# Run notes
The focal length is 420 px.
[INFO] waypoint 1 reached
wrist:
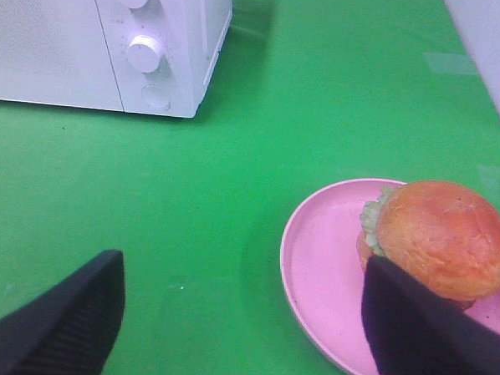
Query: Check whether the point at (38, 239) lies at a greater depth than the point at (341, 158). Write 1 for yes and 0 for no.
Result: 0
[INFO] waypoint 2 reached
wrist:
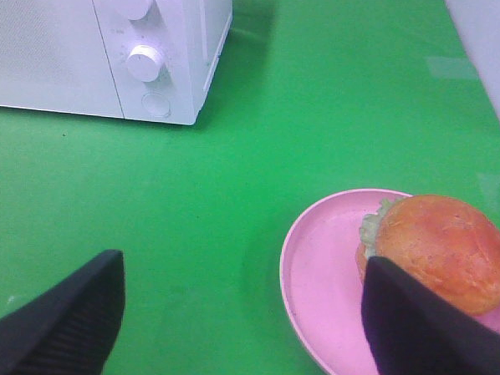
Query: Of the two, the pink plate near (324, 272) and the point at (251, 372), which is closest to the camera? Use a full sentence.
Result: When the pink plate near (324, 272) and the point at (251, 372) are compared by distance to the camera, the closer is the point at (251, 372).
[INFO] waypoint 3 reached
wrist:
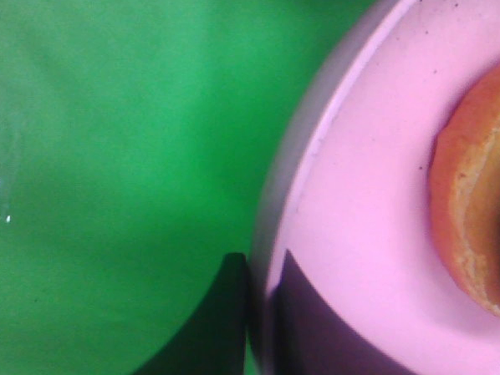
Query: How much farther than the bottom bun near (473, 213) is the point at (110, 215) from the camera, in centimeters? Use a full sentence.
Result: In this image, the point at (110, 215) is behind the bottom bun near (473, 213) by roughly 6.3 cm.
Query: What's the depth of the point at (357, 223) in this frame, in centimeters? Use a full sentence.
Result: The depth of the point at (357, 223) is 12.9 cm.
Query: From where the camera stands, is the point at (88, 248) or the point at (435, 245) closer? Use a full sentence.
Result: Of the two, the point at (88, 248) and the point at (435, 245), the one nearest the camera is the point at (435, 245).
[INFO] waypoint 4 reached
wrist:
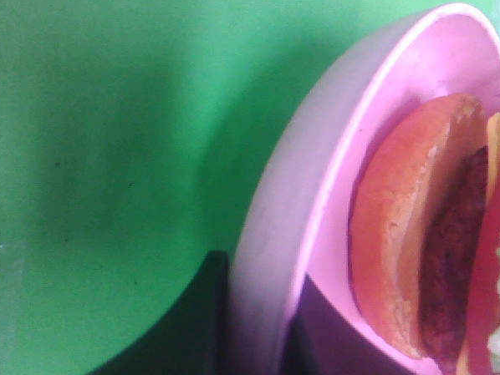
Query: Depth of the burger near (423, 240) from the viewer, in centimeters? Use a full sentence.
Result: The distance from the camera to the burger near (423, 240) is 15.3 cm.
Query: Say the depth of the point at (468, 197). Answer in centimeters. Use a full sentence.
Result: The point at (468, 197) is at a depth of 15.4 cm.
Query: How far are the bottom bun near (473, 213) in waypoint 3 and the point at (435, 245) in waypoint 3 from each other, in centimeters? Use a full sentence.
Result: The 3D distance between the bottom bun near (473, 213) in waypoint 3 and the point at (435, 245) in waypoint 3 comes to 1.8 cm.
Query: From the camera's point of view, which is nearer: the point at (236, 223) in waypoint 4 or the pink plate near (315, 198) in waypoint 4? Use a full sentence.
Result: Looking at the point at (236, 223) in waypoint 4 and the pink plate near (315, 198) in waypoint 4, what sits nearer the lens is the pink plate near (315, 198) in waypoint 4.
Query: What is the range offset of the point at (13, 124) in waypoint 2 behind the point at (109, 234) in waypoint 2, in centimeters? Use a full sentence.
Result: The distance from the camera to the point at (13, 124) in waypoint 2 minus the distance to the point at (109, 234) in waypoint 2 comes out to 10.8 cm.
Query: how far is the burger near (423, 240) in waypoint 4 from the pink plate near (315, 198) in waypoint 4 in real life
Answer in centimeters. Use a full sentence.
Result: The estimated distance from the burger near (423, 240) in waypoint 4 to the pink plate near (315, 198) in waypoint 4 is 8.2 cm.
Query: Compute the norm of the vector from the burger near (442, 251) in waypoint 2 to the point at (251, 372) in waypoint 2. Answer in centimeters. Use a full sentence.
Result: The Euclidean distance from the burger near (442, 251) in waypoint 2 to the point at (251, 372) in waypoint 2 measures 18.0 cm.
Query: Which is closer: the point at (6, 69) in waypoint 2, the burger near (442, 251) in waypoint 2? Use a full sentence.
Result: Weighing the point at (6, 69) in waypoint 2 against the burger near (442, 251) in waypoint 2 for camera distance, the nearer is the burger near (442, 251) in waypoint 2.
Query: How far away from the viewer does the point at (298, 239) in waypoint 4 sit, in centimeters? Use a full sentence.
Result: The z-distance from the camera to the point at (298, 239) in waypoint 4 is 8.8 cm.
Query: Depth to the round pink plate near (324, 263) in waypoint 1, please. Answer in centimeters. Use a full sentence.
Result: The z-distance from the camera to the round pink plate near (324, 263) in waypoint 1 is 40.1 cm.
